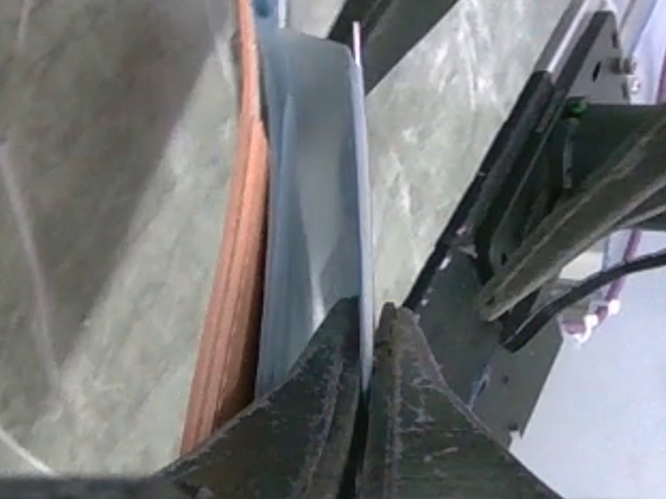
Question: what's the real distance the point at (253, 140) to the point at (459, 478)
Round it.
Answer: 0.06 m

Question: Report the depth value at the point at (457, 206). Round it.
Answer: 0.39 m

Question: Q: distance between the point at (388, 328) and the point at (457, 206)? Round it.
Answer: 0.27 m

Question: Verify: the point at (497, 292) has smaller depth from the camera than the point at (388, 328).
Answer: nope

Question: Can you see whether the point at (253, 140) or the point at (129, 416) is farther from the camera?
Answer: the point at (129, 416)

